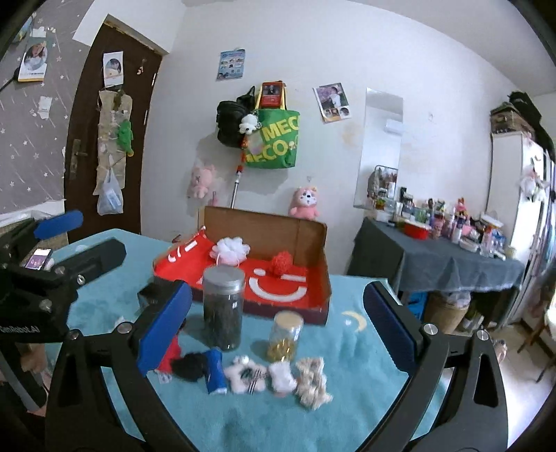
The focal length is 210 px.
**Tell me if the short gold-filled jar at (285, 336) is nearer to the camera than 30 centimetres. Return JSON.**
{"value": true}

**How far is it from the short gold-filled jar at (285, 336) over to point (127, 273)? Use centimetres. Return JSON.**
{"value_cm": 40.4}

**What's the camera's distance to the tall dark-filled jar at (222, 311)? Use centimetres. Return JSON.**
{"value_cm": 25.4}

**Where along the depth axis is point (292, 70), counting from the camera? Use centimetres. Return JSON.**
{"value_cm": 125.0}

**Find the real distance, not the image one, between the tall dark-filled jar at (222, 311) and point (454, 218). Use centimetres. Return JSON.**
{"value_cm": 160.7}

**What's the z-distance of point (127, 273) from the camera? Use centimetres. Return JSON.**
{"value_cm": 41.3}

